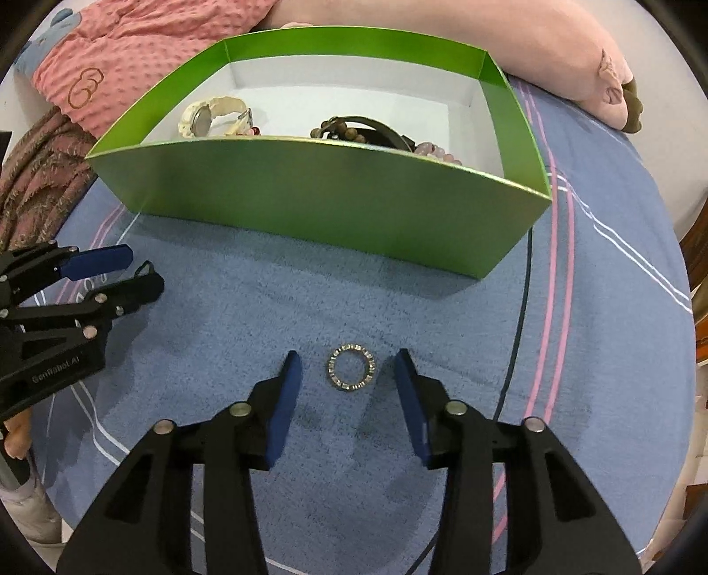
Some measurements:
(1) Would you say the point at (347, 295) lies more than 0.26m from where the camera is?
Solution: No
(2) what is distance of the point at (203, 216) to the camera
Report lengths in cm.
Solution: 15.3
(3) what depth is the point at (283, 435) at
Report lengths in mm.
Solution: 79
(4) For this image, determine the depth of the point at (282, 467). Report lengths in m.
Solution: 0.108
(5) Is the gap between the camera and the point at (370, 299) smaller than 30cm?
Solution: Yes
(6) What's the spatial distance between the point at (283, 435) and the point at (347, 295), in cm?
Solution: 7.9
